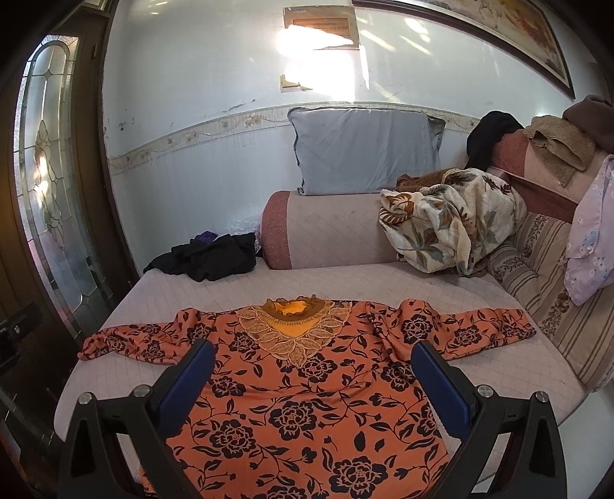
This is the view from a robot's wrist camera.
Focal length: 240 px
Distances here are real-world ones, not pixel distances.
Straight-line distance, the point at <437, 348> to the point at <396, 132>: 739 mm.
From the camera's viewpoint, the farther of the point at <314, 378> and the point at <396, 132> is the point at <396, 132>.
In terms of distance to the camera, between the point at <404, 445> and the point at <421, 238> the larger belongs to the point at <421, 238>.
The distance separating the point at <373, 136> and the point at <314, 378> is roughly 787 mm.
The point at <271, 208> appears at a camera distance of 803 mm.
